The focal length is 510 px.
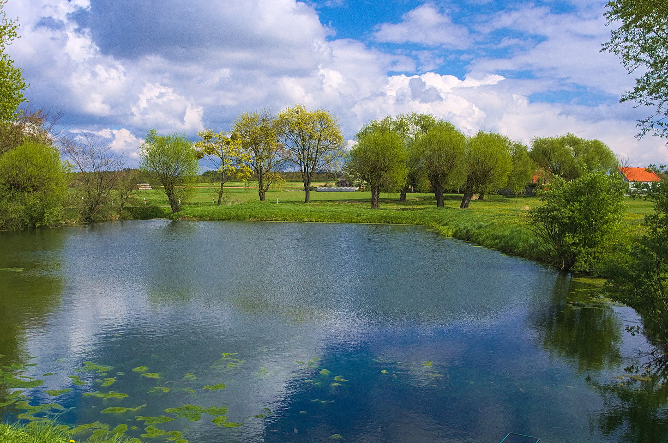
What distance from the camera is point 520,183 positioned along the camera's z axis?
2908 inches

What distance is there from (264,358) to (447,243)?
20.1 meters

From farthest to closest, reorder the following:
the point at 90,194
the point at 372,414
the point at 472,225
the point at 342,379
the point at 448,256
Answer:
the point at 90,194, the point at 472,225, the point at 448,256, the point at 342,379, the point at 372,414

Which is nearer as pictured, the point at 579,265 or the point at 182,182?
the point at 579,265

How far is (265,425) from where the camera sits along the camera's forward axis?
7406 millimetres

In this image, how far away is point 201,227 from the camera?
38.3 m

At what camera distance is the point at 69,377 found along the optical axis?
881cm

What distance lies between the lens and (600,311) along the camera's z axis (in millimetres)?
15147

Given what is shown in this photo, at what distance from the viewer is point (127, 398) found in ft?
26.4

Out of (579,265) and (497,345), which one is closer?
(497,345)

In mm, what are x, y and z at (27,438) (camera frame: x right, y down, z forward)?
(-3723, 2630, 5970)

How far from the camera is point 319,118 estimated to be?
174 feet

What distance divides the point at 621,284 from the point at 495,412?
17.6 feet

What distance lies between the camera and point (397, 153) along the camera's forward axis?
50932 mm

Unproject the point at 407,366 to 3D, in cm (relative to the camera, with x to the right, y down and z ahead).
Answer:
(140, 280, 1009)

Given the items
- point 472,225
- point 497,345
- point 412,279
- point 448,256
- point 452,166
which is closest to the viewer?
point 497,345

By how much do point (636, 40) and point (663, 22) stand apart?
67 cm

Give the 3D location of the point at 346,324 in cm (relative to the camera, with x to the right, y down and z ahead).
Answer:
(30, 257, 1293)

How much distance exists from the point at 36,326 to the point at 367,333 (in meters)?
7.92

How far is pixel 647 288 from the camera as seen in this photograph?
36.4 feet

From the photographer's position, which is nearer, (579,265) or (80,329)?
(80,329)

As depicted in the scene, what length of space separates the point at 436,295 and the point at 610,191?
775 centimetres

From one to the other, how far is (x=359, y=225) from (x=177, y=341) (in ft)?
97.5
